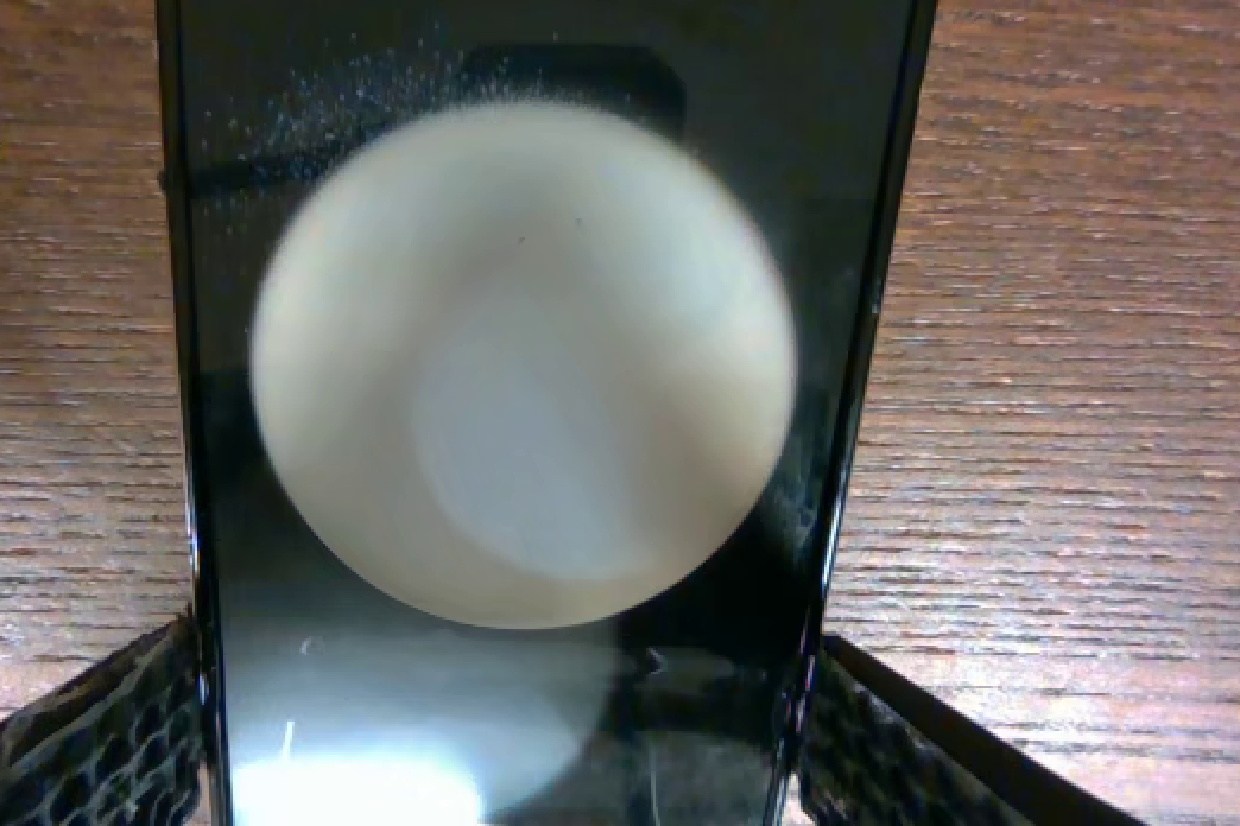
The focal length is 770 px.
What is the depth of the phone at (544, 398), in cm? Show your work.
Real size ≈ 7.7 cm
Endpoints: (184, 398), (861, 398)
Apparent size = 861 - 184 = 677 px
Distance from the camera = focal length × real size / apparent size = 770 × 7.7 / 677 = 8.8 cm
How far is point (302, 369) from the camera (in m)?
0.083
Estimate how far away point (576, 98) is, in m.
0.078
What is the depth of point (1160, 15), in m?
0.079
